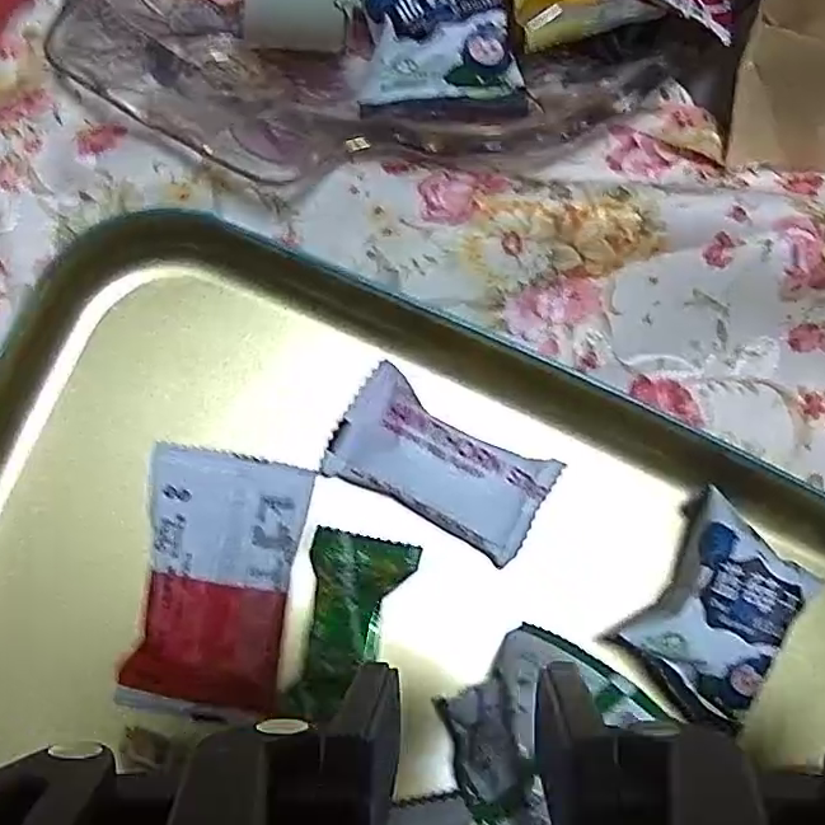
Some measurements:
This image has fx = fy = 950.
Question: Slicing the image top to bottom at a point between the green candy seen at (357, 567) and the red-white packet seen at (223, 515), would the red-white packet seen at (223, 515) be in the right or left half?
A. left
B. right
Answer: A

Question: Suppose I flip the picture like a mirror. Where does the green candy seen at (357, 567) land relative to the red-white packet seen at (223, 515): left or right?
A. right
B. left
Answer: B

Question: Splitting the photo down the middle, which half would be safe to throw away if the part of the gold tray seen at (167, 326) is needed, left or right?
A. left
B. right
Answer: B

